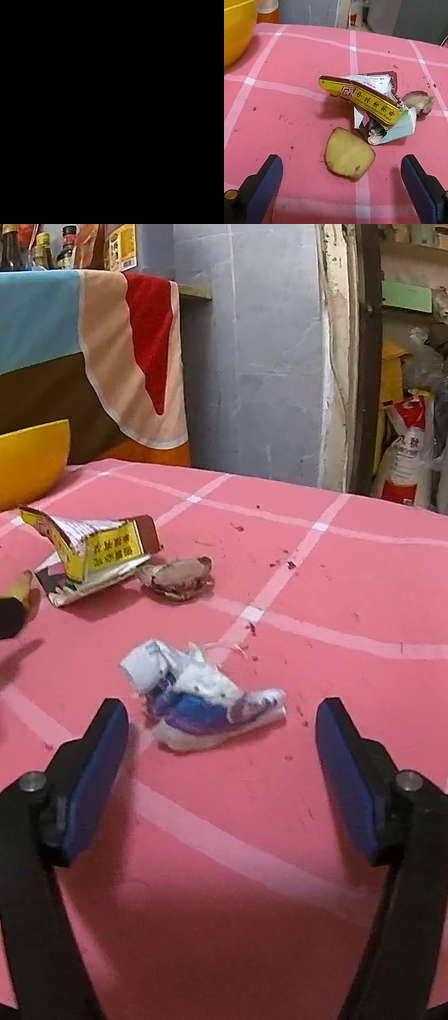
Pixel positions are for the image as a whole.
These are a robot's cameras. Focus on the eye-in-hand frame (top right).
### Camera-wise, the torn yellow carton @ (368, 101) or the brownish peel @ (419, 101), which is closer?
The torn yellow carton.

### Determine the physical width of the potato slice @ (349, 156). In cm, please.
Roughly 3.4 cm.

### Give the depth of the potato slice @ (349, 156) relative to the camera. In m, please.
Roughly 0.121 m.

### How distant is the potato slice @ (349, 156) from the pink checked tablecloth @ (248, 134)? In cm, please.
Roughly 7.7 cm.

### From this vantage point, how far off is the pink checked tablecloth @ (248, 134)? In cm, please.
Roughly 12.7 cm.

